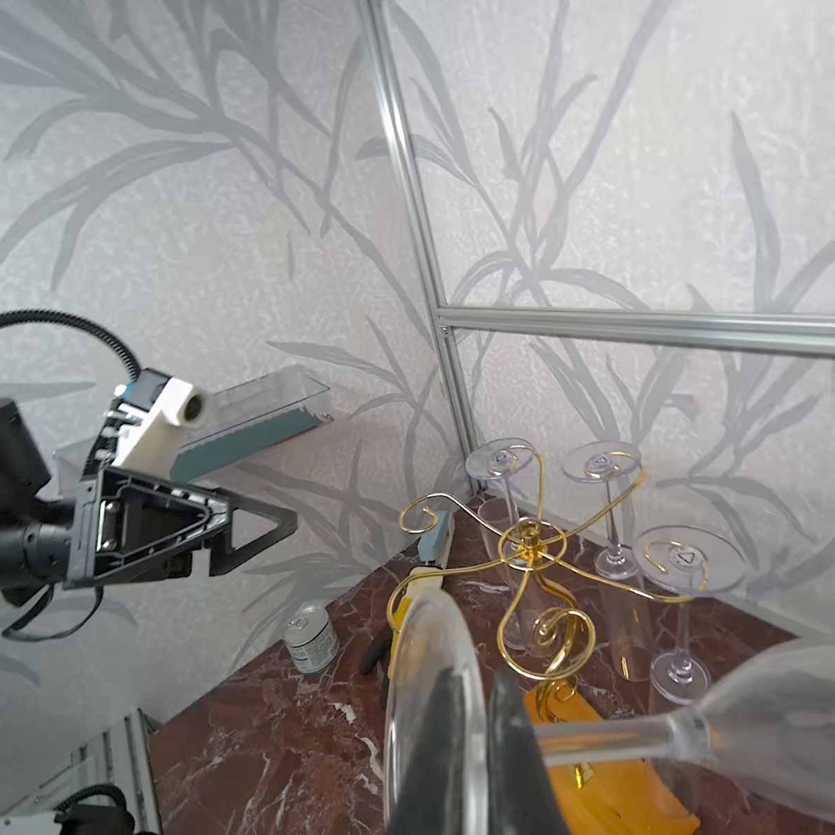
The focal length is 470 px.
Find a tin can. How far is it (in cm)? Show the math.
Location: (307, 636)
Opposite edges: (297, 610), (324, 667)
Apparent size = sqrt((324 - 297)^2 + (667 - 610)^2) = 63 px
Actual size: about 9.5 cm
Depth = focal length * actual size / apparent size = 470 * 9.5 / 63 = 70.9 cm
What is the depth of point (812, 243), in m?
0.479
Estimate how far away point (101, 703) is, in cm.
72.3
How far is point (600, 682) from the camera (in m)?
0.619
